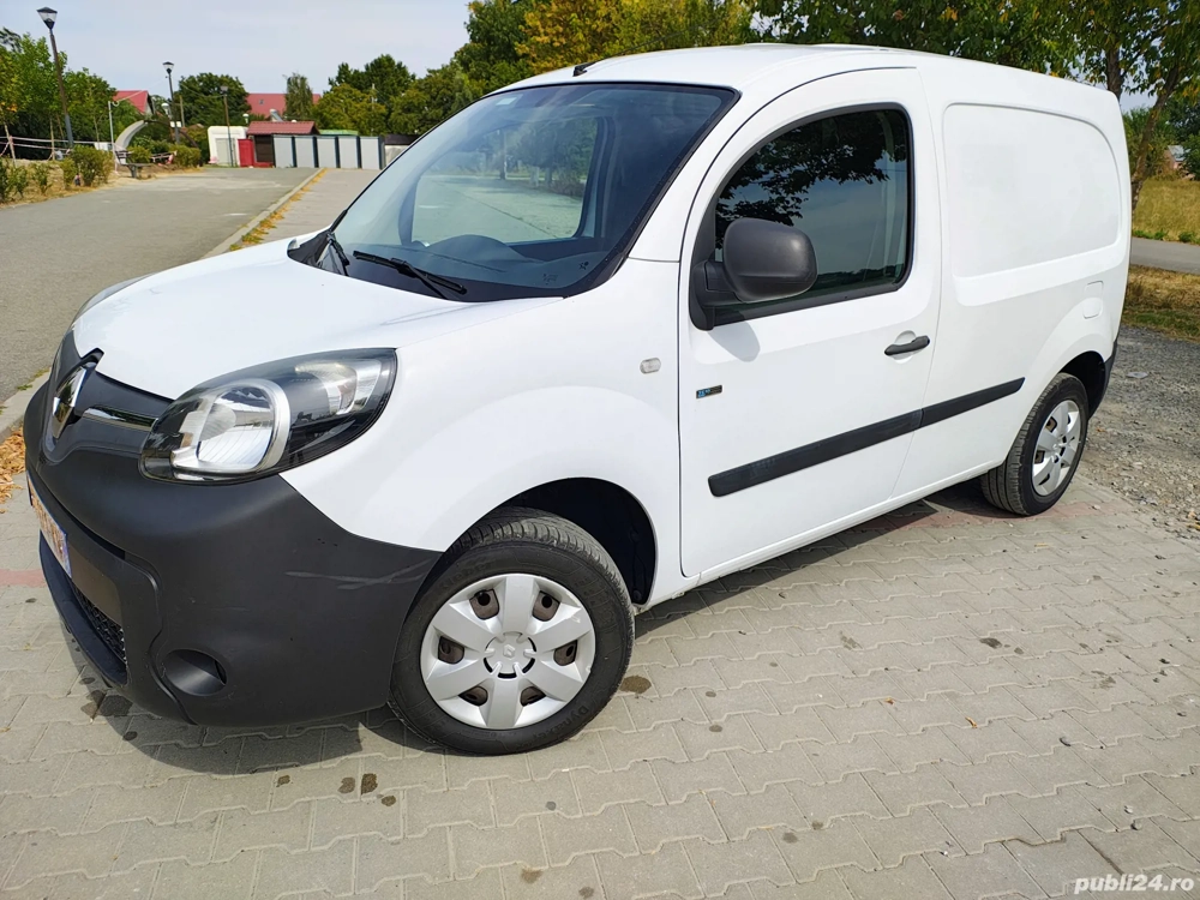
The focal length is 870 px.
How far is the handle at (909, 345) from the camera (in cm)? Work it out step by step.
Opposite edges: (884, 353), (930, 340)
True span ≈ 14.8 cm
Span in the image = √((930 − 884)² + (353 − 340)²) = 48 px
Depth = focal length × true span ÷ span in the image = 870 × 14.8 ÷ 48 = 268.2 cm
